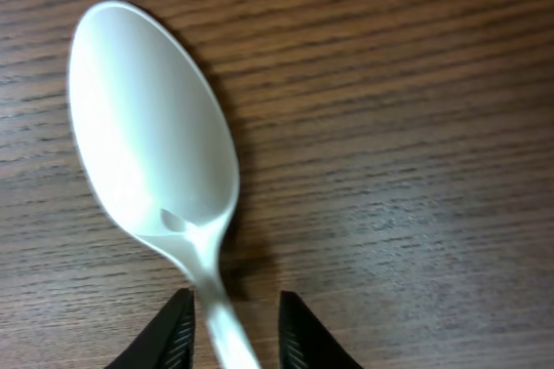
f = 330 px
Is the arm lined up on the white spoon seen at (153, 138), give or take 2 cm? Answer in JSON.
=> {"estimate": false}
